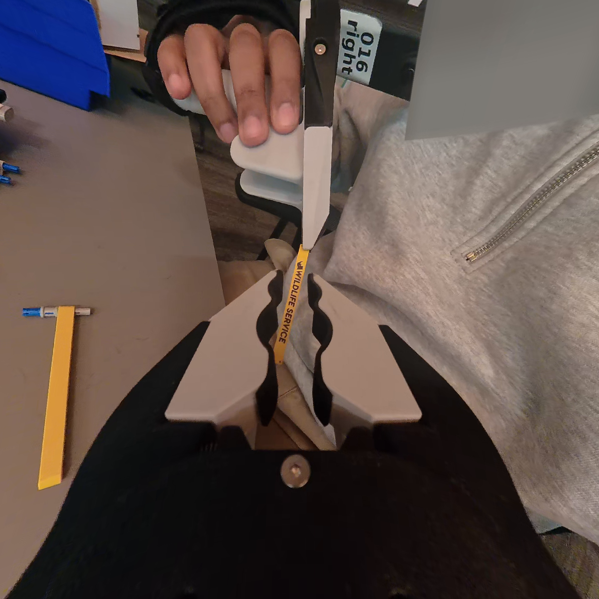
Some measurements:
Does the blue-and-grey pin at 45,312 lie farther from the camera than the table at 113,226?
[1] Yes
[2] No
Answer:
2
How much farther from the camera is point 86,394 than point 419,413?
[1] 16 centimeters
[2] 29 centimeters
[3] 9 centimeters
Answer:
3
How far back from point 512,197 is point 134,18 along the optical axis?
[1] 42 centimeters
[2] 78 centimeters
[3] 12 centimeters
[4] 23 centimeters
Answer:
3
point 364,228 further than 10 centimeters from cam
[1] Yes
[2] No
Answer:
1
